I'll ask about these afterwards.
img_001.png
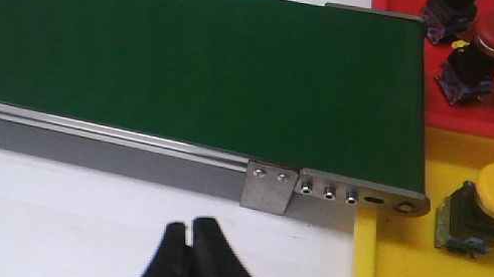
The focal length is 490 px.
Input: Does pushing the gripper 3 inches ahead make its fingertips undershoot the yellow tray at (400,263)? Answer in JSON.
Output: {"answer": true}
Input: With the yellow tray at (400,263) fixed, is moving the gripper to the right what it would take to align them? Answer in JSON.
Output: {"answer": true}
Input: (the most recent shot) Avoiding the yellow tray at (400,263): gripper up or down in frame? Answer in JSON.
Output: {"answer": "up"}
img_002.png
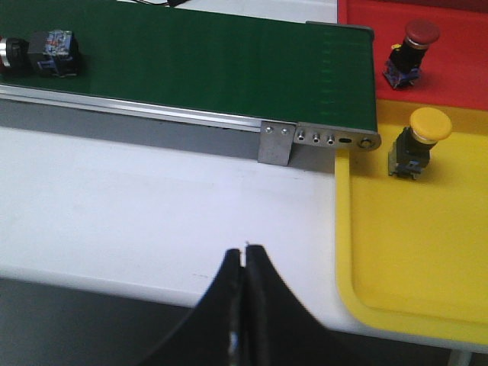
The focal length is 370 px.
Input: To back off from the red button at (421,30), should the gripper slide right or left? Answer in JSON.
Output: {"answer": "left"}
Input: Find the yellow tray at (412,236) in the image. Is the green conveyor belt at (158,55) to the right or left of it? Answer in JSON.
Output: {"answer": "left"}
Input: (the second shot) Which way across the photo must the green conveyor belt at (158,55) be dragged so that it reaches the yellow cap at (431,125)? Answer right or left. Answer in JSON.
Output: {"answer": "right"}
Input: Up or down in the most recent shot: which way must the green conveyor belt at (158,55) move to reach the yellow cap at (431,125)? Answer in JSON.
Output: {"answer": "down"}
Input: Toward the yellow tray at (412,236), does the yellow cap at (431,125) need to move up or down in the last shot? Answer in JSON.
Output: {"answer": "down"}
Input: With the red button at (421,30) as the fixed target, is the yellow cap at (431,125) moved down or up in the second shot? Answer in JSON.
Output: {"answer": "up"}
